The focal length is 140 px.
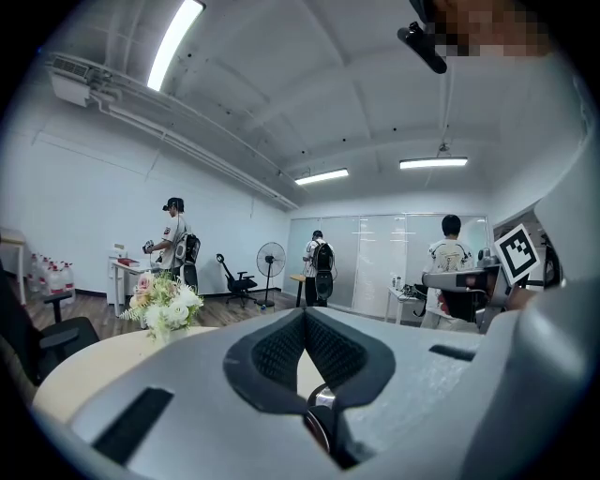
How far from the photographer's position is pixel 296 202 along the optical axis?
4.62 metres

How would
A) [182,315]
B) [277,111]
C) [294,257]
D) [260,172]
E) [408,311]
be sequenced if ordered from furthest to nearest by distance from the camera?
[294,257] → [260,172] → [408,311] → [277,111] → [182,315]

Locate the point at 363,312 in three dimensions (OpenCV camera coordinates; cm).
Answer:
(148.2, 177.5, 298.2)

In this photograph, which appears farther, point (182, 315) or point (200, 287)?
point (200, 287)

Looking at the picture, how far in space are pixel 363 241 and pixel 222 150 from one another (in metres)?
4.01

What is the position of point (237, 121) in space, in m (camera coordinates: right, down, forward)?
(-1.357, -2.513, 2.375)

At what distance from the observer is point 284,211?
4622mm

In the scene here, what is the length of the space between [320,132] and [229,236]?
310.2 centimetres

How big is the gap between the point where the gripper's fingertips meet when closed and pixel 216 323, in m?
2.40

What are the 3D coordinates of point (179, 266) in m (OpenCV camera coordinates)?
(-1.491, 0.351, 1.409)

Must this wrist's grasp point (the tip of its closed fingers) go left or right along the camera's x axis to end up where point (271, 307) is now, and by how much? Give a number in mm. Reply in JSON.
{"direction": "left", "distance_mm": 643}

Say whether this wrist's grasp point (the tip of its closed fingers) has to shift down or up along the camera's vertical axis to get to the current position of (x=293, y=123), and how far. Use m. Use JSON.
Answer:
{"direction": "up", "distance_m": 2.440}

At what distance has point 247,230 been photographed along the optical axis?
350.0 centimetres

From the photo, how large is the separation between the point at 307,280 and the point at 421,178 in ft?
11.91

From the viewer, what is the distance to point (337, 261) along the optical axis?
3538 mm

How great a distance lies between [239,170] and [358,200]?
9.744 feet

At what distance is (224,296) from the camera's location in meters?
2.91

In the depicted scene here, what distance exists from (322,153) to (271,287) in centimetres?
394.8

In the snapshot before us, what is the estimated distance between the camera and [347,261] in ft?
11.22

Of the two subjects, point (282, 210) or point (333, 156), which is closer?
point (333, 156)

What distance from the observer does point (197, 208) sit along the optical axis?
2490 millimetres

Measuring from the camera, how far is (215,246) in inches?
110.60

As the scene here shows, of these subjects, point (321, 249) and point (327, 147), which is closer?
point (321, 249)

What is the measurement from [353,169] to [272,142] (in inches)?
87.91

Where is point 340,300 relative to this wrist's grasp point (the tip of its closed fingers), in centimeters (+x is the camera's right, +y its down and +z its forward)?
(99.1, 151.2, 320.4)

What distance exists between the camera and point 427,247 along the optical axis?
2508mm

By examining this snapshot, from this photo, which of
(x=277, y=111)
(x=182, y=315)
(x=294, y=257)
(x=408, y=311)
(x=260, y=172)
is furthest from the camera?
(x=294, y=257)
